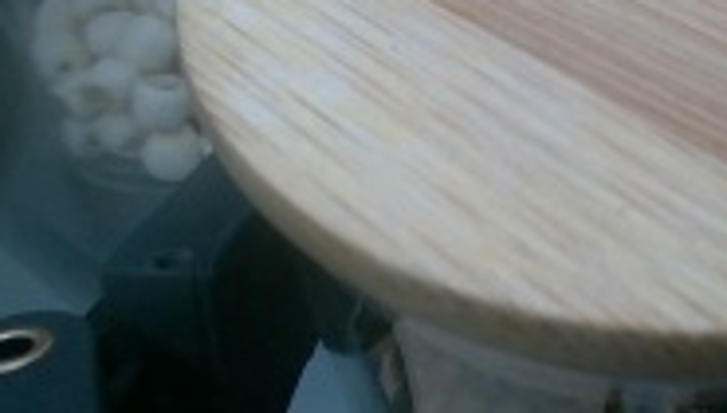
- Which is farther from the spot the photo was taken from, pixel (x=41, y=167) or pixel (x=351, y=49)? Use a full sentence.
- Of the two, pixel (x=41, y=167) and pixel (x=351, y=49), the farther is pixel (x=41, y=167).
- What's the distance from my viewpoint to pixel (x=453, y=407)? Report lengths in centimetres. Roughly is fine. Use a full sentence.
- Seen from the camera, pixel (x=453, y=407) lies at a depth of 7 cm.
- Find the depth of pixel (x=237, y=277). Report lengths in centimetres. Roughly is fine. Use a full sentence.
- In camera coordinates, pixel (x=237, y=277) has a depth of 8 cm.
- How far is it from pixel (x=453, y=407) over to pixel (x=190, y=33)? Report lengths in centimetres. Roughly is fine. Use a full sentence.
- The distance separating pixel (x=453, y=407) and pixel (x=190, y=33) is roughly 4 cm.
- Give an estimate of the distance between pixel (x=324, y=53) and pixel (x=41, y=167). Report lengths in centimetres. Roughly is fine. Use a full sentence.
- Pixel (x=41, y=167) lies at a distance from pixel (x=324, y=53) of about 15 cm.
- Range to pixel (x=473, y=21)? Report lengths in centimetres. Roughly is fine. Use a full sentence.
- The camera sees pixel (x=473, y=21) at a depth of 7 cm.
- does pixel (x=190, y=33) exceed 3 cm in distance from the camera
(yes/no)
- yes
